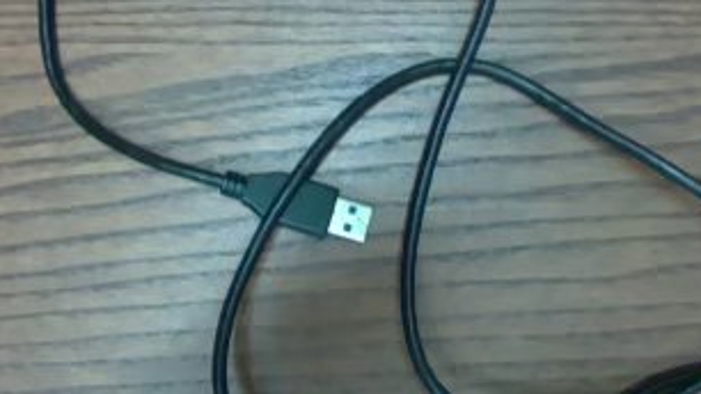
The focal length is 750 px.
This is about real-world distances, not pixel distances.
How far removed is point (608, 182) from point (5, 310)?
0.201 m

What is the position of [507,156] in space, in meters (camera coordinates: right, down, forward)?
(0.051, -0.013, 0.241)

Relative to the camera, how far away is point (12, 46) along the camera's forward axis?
24.5 cm

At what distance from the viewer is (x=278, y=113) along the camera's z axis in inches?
9.56

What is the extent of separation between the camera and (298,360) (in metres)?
0.240

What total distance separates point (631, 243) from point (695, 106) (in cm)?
4.9

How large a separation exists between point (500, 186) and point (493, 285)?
0.032 metres

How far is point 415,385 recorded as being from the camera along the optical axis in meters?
0.239

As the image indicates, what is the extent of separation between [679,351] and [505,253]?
6.6cm

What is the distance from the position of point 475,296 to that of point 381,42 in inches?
3.44

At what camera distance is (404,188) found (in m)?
0.241

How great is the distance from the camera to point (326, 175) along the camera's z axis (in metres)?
0.242

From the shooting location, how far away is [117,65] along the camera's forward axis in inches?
9.60

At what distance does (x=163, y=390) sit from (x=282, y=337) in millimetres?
43

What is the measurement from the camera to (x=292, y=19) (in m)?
0.244

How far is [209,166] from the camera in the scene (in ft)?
0.795

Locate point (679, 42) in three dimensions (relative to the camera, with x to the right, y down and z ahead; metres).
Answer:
(0.106, -0.049, 0.242)

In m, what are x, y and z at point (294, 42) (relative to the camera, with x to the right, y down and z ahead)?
(-0.018, -0.049, 0.243)
